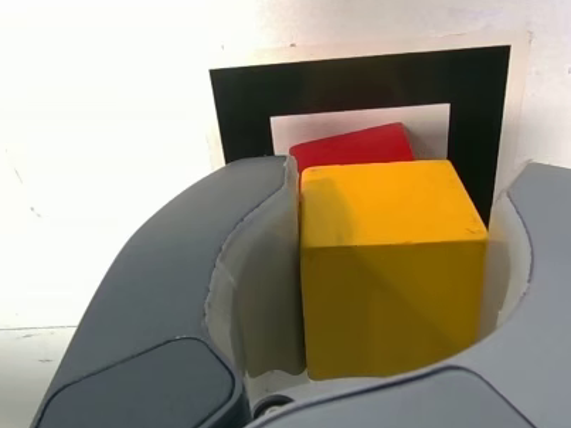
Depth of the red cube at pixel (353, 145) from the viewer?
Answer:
0.187 m
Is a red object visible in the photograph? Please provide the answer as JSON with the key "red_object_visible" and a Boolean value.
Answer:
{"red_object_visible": true}
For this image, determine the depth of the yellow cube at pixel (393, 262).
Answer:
0.112 m
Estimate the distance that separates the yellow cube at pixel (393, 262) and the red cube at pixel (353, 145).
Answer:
0.082 m
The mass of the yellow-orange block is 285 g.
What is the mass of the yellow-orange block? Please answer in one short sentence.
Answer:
The mass of the yellow-orange block is 285 g.
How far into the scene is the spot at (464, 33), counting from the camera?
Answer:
0.172 m
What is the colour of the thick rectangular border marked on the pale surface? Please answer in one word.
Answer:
Black
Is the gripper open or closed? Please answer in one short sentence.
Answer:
The gripper is closed around a block.
